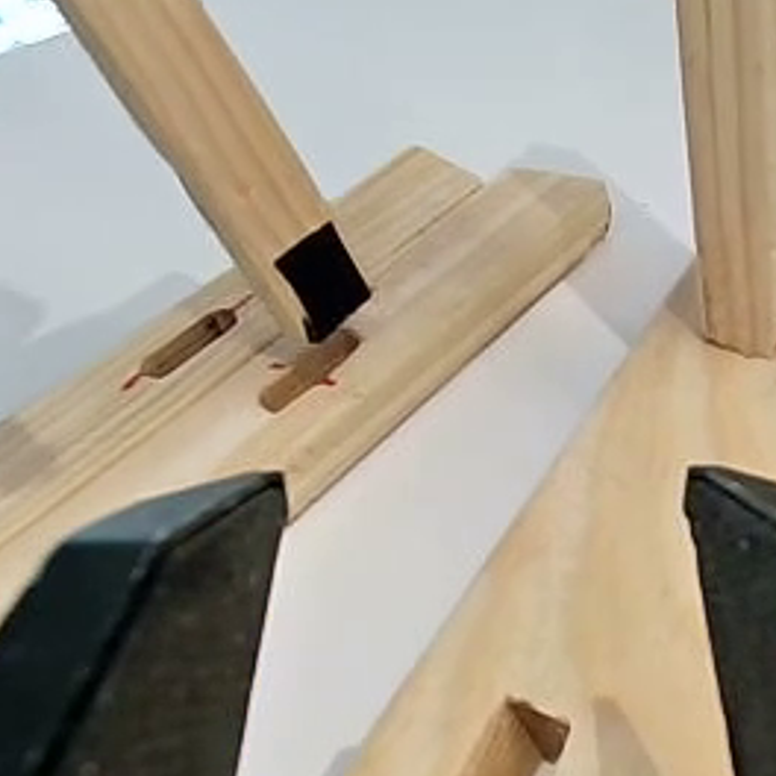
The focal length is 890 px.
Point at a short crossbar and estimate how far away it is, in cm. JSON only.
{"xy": [177, 63], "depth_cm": 18.1}
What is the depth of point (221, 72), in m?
0.19
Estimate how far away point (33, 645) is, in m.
0.06
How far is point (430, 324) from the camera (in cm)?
24.6
